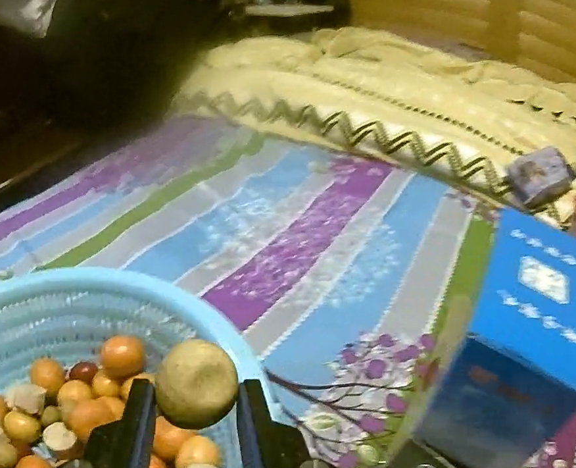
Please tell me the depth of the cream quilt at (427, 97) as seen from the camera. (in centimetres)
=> 92.0 centimetres
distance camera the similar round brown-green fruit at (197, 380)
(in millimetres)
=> 105 millimetres
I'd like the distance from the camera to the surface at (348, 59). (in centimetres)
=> 114.2 centimetres
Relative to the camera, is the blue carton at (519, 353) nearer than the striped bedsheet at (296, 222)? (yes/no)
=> yes
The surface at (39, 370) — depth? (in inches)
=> 12.5 inches
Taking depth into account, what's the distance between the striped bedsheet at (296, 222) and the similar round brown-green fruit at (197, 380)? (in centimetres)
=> 50.2 centimetres
